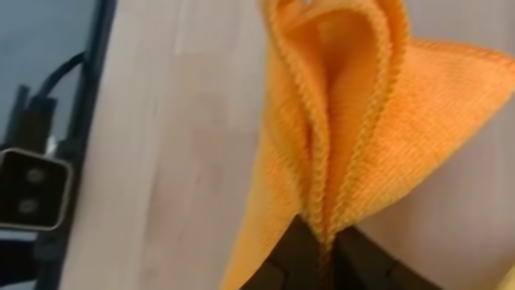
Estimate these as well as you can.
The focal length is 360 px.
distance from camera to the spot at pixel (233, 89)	8.9 inches
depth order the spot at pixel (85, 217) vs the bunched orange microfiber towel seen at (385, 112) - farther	The spot at pixel (85, 217)
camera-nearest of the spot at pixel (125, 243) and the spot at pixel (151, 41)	The spot at pixel (125, 243)
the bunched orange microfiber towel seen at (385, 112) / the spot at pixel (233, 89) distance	5.5 inches
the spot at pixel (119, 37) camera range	10.8 inches
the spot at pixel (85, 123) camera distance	10.3 inches
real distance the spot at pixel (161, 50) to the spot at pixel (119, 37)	1.6 inches
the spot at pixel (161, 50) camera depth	10.1 inches
